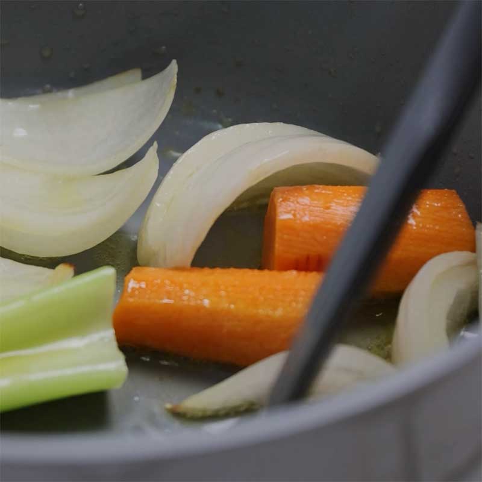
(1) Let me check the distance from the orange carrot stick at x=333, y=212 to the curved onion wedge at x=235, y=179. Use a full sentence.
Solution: Measured in 3D, the distance from the orange carrot stick at x=333, y=212 to the curved onion wedge at x=235, y=179 is 29 millimeters.
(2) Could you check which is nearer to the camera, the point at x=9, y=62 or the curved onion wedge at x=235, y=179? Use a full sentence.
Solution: Looking at the point at x=9, y=62 and the curved onion wedge at x=235, y=179, the camera sits closer to the curved onion wedge at x=235, y=179.
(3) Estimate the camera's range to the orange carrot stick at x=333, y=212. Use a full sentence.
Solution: Along the camera's viewing axis, the orange carrot stick at x=333, y=212 is 295 millimeters out.
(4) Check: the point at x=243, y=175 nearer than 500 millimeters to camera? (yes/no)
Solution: Yes.
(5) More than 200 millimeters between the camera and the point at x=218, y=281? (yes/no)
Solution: Yes.
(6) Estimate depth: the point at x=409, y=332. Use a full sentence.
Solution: From the lens, the point at x=409, y=332 is about 266 millimeters away.
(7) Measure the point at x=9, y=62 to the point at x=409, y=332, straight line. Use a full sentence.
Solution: The actual distance between the point at x=9, y=62 and the point at x=409, y=332 is close to 174 millimeters.
